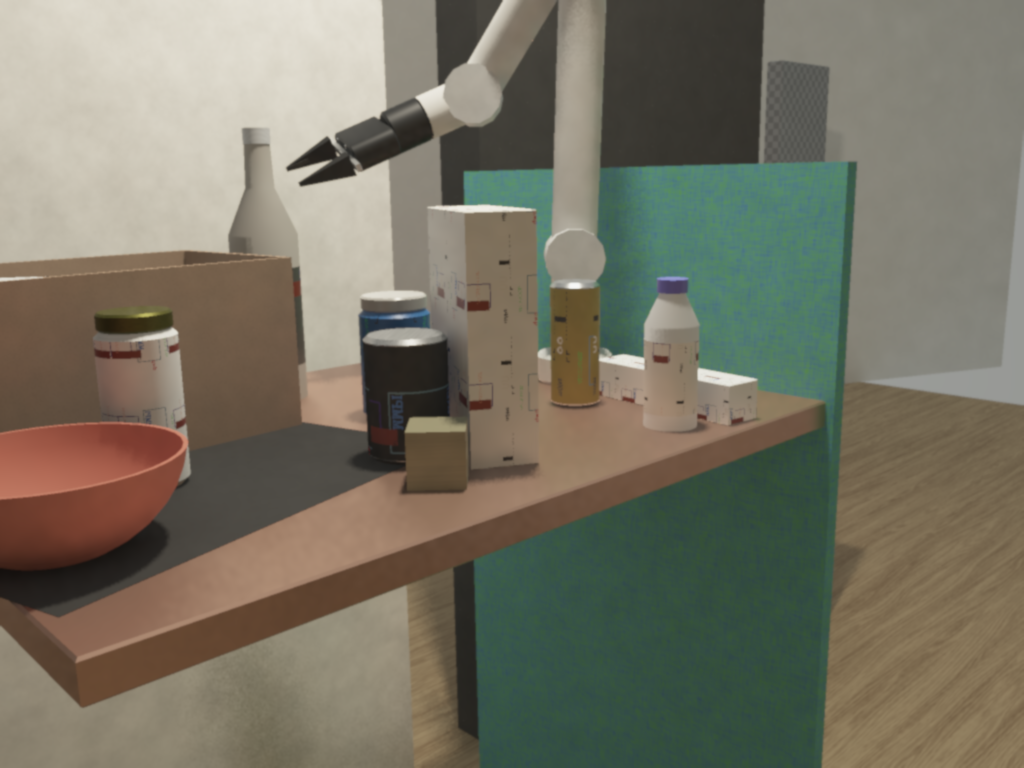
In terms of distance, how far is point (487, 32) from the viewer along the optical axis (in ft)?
3.68

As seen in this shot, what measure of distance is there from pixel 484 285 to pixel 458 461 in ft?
0.48

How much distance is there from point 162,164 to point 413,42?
2961 mm

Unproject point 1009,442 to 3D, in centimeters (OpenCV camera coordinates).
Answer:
(209.3, 24.6, 399.1)

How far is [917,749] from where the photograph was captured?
1877 millimetres

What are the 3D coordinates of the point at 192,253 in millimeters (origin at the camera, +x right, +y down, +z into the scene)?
(-353, -144, 1048)

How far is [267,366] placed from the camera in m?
0.93

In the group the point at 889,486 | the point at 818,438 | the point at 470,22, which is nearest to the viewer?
the point at 818,438

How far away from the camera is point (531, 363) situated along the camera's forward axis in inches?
31.62

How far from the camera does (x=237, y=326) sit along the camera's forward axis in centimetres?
90.0

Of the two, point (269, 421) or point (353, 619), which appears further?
point (353, 619)

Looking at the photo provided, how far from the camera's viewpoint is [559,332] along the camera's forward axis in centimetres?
100.6

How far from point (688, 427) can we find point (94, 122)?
33.84 inches

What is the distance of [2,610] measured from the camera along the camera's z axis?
587mm

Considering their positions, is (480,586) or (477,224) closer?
(477,224)

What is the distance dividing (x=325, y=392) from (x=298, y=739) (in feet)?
2.50

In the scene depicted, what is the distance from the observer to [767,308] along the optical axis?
106.6cm
